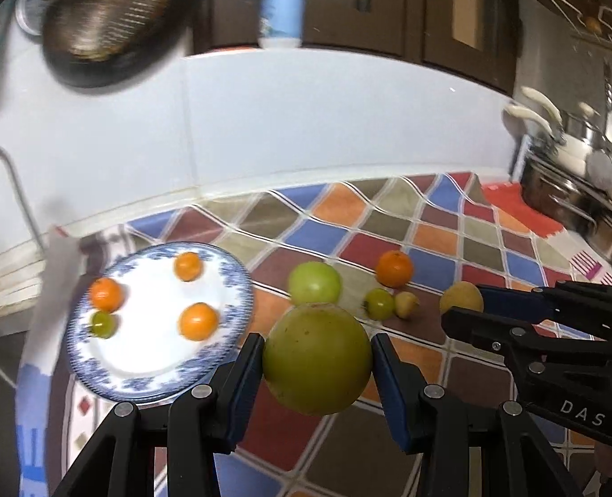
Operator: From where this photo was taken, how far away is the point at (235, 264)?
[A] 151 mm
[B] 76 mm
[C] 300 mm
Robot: C
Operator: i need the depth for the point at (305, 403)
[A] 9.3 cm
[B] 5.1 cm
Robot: A
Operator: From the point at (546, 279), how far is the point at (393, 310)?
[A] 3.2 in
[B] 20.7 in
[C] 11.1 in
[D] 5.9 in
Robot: C
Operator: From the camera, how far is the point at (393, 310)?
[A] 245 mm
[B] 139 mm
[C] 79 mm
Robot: A
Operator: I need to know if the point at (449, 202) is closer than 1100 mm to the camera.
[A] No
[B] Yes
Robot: B
